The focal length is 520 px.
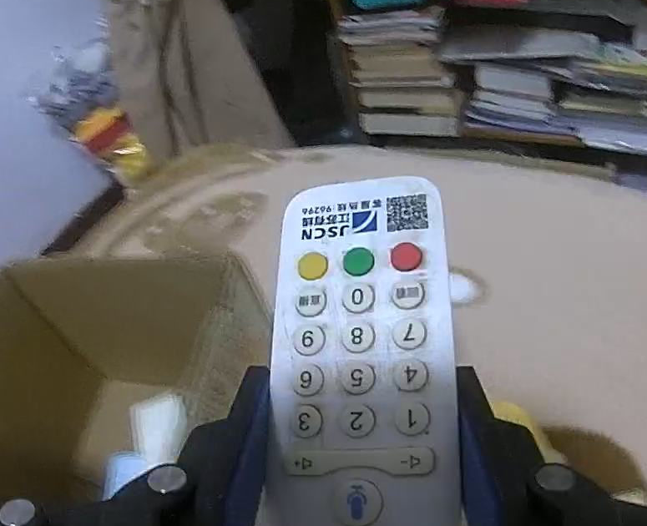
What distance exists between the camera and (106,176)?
1.216m

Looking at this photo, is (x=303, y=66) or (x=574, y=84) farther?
(x=303, y=66)

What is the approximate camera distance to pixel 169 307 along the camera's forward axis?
0.722 ft

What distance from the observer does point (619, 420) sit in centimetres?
21.1

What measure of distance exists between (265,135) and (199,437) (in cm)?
100.2

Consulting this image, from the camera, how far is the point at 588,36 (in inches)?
31.36

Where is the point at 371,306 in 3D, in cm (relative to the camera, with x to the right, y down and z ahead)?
(1.1, 1.0, 11.6)

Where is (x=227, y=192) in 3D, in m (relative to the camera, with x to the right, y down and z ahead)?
(-0.087, -0.063, 0.455)

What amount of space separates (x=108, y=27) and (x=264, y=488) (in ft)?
3.478

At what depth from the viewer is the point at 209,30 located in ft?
3.006

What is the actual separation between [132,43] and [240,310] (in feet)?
3.014

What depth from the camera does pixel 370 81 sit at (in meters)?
0.982

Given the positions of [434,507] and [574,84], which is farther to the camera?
[574,84]

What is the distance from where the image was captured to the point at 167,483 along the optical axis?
78 mm

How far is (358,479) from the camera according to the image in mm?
99

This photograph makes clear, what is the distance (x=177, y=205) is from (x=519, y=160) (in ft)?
2.476

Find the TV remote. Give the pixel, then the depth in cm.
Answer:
[361,447], 10.2 cm

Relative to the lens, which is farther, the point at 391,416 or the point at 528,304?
the point at 528,304
